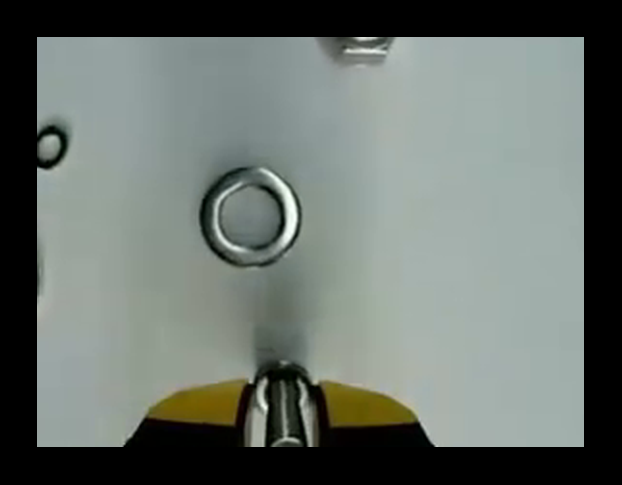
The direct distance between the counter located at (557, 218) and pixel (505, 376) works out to 0.07m.
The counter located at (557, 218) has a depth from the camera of 0.15m.
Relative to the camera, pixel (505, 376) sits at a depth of 0.14m.
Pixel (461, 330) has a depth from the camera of 0.14m.
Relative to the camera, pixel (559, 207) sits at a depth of 0.15m.
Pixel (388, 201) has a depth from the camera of 0.15m.
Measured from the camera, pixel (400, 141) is 0.15m away.
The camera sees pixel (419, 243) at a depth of 0.15m.
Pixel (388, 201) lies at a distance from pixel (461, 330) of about 0.06m.
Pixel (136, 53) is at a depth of 0.14m.
